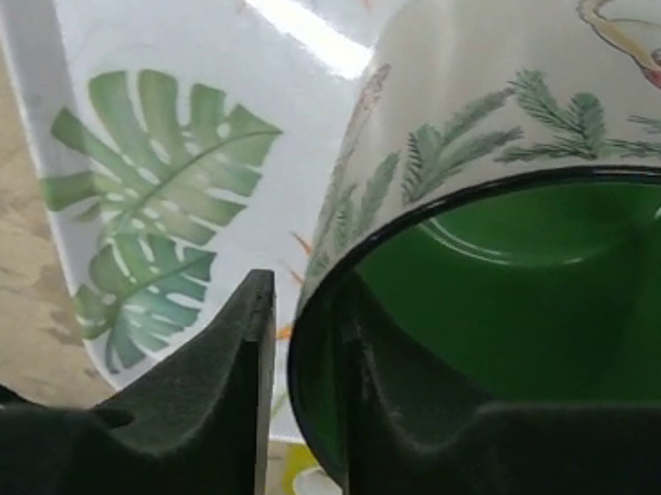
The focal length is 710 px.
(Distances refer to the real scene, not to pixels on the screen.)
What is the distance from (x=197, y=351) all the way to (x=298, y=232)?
0.152 metres

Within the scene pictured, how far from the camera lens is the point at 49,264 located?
0.286 metres

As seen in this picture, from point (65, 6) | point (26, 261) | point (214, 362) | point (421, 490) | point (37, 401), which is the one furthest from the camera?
point (37, 401)

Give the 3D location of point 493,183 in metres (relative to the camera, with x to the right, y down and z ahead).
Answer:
(0.023, -0.009, 0.102)

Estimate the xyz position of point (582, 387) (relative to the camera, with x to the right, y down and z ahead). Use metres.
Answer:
(0.063, 0.035, 0.181)

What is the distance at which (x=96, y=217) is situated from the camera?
259 mm

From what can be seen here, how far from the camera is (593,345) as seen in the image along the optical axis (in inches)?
7.56

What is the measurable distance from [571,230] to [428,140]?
11.3 centimetres

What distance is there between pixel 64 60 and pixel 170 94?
0.036 metres

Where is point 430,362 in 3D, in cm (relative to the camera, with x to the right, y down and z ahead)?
(1.3, 1.5, 9.7)

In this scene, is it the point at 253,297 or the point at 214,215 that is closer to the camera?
the point at 253,297

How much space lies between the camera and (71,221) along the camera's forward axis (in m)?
0.250

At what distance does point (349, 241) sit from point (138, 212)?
158 millimetres

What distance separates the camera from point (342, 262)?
0.117m

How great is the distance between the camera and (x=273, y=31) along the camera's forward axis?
8.11 inches

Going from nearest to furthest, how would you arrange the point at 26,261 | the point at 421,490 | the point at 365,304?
the point at 421,490, the point at 365,304, the point at 26,261

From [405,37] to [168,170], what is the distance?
0.332 ft

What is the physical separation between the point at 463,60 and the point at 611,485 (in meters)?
0.120

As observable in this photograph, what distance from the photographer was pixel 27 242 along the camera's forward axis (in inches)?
11.03

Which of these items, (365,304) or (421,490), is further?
(365,304)

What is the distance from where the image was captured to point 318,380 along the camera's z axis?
5.49 inches

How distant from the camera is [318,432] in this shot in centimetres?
14.2

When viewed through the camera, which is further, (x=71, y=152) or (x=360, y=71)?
(x=71, y=152)
